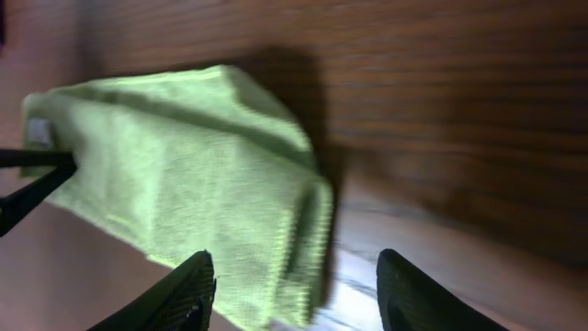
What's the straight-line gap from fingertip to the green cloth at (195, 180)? roughly 9 centimeters
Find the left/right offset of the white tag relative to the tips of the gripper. Should be 23 centimeters to the left.
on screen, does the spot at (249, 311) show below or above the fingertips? In the image, the spot at (249, 311) is below the fingertips.
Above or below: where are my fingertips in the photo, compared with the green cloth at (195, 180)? The fingertips appear below the green cloth at (195, 180) in the photo.
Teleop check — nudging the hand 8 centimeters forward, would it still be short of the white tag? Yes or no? Yes.
